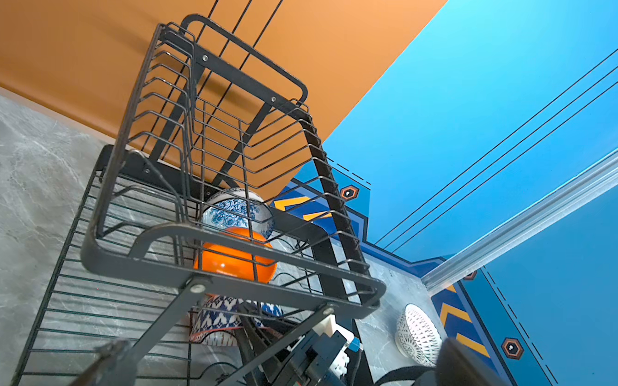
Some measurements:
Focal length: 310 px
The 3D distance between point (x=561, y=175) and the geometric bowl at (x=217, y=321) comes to 0.834 m.
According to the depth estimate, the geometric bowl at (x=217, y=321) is 0.349 m from the camera.
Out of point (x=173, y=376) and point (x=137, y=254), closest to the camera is point (x=137, y=254).
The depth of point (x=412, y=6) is 0.464 m.
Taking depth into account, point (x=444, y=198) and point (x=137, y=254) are 0.748 m apart.
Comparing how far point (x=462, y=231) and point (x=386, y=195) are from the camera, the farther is point (x=462, y=231).
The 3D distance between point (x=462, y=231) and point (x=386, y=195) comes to 0.284 m.
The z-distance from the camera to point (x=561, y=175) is 0.774 m.
